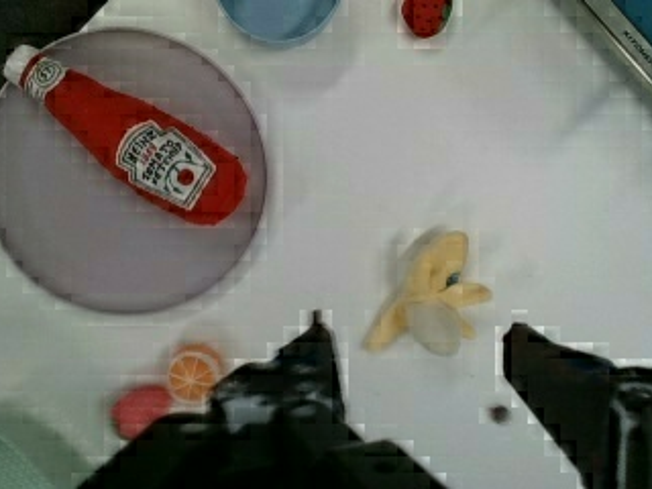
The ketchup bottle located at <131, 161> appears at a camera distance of 53 cm.
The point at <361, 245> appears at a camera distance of 59 cm.
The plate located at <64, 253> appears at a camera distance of 58 cm.
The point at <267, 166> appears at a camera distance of 59 cm.
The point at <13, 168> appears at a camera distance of 58 cm.
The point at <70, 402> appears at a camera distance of 58 cm.
